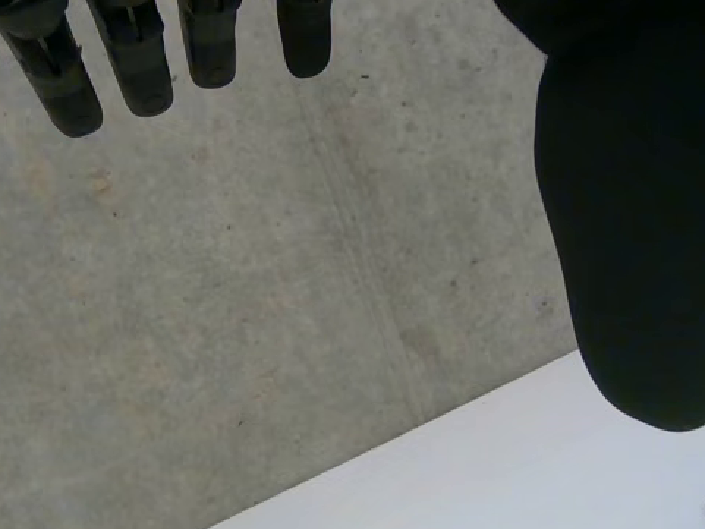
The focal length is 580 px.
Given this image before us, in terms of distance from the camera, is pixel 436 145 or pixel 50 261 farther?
pixel 436 145

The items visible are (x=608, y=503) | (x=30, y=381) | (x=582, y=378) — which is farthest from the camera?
(x=582, y=378)

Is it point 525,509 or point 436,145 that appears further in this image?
point 436,145

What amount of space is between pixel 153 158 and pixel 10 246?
175 millimetres

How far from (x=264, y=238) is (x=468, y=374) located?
31.7 centimetres

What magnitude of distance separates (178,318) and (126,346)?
2.50 inches

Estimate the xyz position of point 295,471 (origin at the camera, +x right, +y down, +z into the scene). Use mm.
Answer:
(-70, 252, 687)

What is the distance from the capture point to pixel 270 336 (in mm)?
671

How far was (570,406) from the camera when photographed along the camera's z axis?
2.184 ft

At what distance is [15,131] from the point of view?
0.583 metres

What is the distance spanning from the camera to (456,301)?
738 mm

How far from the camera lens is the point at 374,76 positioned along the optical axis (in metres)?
0.692

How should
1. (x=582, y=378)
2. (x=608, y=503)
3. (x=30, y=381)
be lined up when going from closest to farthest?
(x=608, y=503) < (x=30, y=381) < (x=582, y=378)

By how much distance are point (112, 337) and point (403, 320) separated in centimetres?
34.3

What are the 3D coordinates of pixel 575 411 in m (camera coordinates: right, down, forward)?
(0.251, 0.166, 0.653)

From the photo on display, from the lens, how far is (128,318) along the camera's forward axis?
623mm

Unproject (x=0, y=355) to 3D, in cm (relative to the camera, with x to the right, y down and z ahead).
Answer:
(-37.4, 9.6, 58.7)

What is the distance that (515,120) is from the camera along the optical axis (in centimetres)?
74.8

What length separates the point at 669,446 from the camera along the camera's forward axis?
556mm

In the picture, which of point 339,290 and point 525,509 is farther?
point 339,290

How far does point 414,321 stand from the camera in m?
0.723

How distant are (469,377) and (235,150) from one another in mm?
408

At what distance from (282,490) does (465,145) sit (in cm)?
48.0
